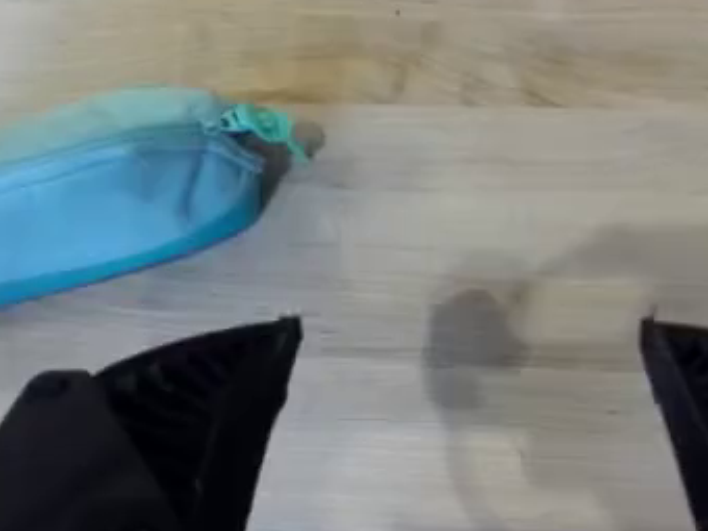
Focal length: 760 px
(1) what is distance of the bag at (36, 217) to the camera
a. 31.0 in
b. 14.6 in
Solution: b
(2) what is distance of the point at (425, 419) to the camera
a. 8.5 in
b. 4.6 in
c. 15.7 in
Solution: c
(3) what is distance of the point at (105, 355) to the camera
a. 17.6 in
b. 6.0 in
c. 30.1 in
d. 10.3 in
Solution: a
